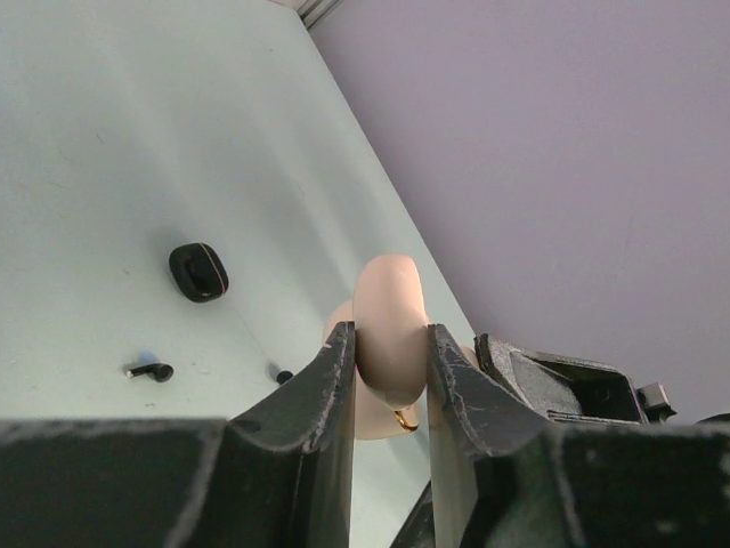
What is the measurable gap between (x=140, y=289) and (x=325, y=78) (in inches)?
21.35

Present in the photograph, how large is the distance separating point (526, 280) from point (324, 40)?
1.801ft

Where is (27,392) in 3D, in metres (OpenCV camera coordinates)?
(-0.211, 0.074, 0.323)

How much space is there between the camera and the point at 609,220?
28.58 inches

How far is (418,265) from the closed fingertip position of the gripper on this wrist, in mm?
645

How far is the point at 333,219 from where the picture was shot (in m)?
0.66

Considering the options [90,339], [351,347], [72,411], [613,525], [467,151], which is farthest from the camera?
[467,151]

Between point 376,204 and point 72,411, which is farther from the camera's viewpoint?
point 376,204

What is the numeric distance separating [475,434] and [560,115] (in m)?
0.76

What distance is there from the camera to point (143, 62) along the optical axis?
522 mm

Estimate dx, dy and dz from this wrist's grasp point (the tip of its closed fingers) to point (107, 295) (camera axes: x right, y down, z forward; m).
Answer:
(-0.205, -0.003, 0.240)

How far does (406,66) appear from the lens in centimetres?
81.7

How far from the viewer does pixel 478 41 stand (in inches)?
29.60

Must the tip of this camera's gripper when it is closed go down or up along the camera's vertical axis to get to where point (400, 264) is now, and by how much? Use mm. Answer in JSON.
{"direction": "up", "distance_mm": 22}

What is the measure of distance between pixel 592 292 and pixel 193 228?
0.61 meters

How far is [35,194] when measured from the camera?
1.251 ft

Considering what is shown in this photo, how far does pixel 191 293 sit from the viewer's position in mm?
432

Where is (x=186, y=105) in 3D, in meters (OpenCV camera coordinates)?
(-0.190, -0.181, 0.541)

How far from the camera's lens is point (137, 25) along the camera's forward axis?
537mm

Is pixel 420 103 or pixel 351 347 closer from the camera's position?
pixel 351 347

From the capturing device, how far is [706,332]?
0.70 meters

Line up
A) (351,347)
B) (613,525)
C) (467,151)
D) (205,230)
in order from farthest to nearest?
1. (467,151)
2. (205,230)
3. (351,347)
4. (613,525)

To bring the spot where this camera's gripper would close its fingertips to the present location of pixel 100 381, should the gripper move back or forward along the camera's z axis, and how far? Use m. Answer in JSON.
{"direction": "forward", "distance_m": 0.209}

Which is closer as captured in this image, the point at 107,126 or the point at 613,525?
the point at 613,525

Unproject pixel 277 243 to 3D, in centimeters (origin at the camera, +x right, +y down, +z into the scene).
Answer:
(-9.6, -3.4, 55.8)

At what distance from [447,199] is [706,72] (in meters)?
0.41

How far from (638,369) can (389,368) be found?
77.1cm
